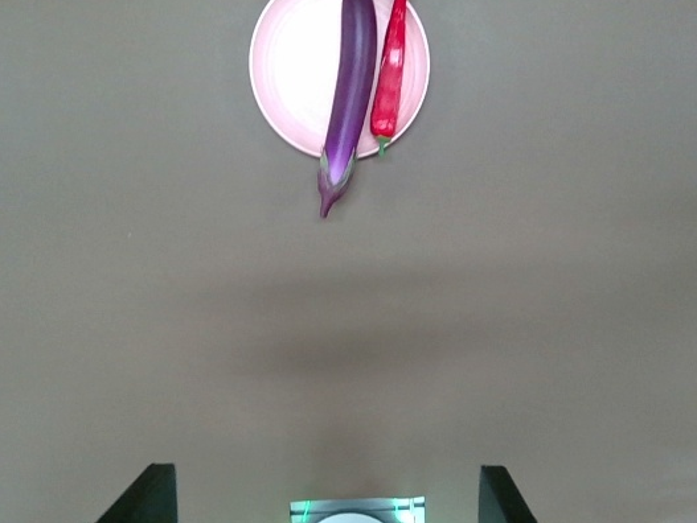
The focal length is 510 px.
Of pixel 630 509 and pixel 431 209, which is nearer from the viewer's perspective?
pixel 431 209

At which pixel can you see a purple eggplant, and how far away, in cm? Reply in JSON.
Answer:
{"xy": [348, 71], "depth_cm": 55.0}

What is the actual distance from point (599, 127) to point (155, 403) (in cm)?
66.7

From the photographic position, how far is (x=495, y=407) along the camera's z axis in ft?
2.243

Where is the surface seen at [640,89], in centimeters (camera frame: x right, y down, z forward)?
(33.6, -19.8, 58.3)

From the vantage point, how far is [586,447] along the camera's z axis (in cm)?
69.3

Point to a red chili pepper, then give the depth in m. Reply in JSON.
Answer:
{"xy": [393, 61], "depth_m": 0.555}

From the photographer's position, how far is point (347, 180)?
1.933 ft

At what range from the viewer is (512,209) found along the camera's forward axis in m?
0.622

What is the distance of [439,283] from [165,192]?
35.5 cm

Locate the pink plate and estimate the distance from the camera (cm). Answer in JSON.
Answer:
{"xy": [285, 61], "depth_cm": 58.7}

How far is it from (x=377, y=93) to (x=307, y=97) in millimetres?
83

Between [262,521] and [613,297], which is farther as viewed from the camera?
[262,521]

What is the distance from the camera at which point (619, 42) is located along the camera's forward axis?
1.885 ft

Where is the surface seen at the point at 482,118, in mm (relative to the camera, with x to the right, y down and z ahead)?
(156, -167, 601)

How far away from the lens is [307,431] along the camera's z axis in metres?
0.700

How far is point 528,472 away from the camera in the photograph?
0.705 metres

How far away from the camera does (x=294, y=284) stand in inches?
25.71

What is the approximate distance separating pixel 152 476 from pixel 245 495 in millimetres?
659

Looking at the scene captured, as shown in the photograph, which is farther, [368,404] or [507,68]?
[368,404]
